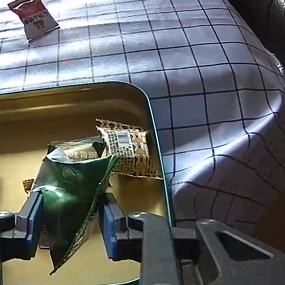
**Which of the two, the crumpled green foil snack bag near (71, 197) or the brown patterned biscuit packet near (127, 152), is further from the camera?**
The brown patterned biscuit packet

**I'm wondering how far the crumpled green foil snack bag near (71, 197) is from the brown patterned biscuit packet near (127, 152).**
0.130 m

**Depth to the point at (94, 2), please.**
0.418 m

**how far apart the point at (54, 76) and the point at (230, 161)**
0.214 m

